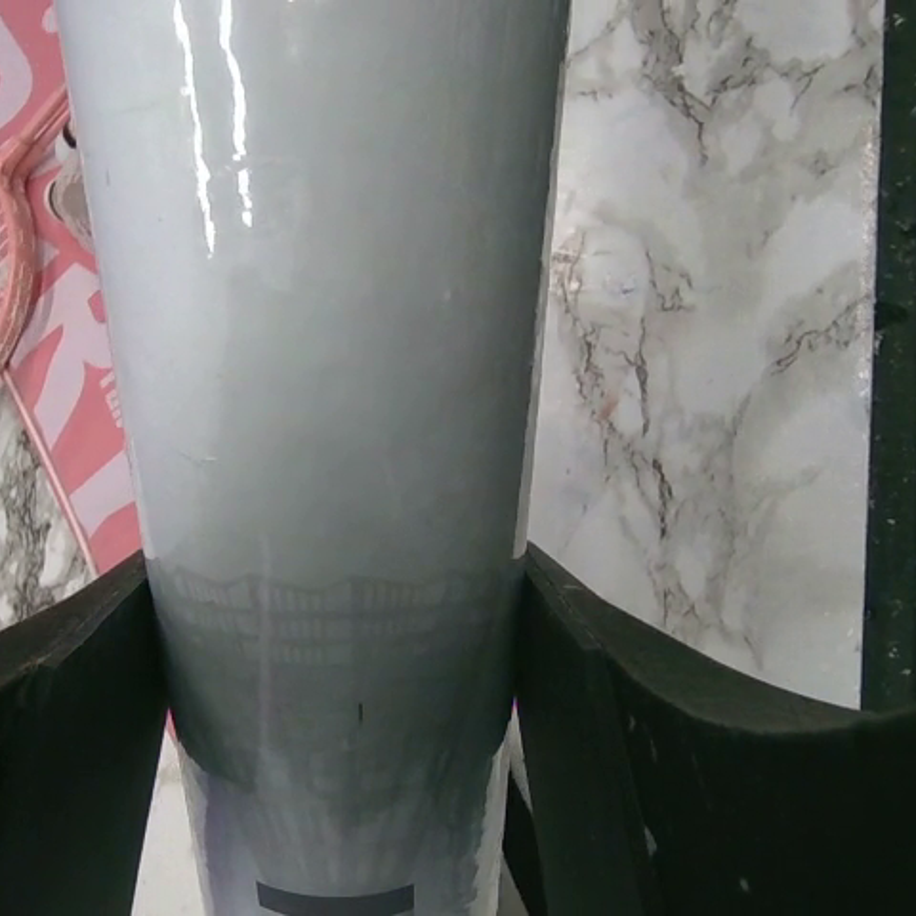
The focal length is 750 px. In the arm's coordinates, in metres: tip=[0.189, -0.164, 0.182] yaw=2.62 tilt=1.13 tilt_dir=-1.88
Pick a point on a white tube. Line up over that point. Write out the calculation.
White tube: at (321, 176)
Spot straight below the gripper: (347, 561)
Offset right in the image ~ 0.034 m, after correcting for the viewing angle (in raw pixels, the point is left of the landing spot)
Offset up in the image ~ 0.032 m
Image right, in the arm's axes = (cos(yaw), sin(yaw)) = (cos(2.62), sin(2.62)) = (-0.867, 0.498)
Image up, in the arm's axes = (-sin(yaw), cos(yaw)) = (-0.498, -0.867)
Move = offset right * image right + offset up * image up = 0.034 * (-0.867, 0.498) + 0.032 * (-0.498, -0.867) = (-0.045, -0.011) m
New position = tip + move = (0.189, -0.164) + (-0.045, -0.011) = (0.144, -0.175) m
Length of the move = sqrt((-0.045)**2 + (-0.011)**2) = 0.046 m
Already lined up (within 0.02 m)? 0.046 >= 0.02, so no
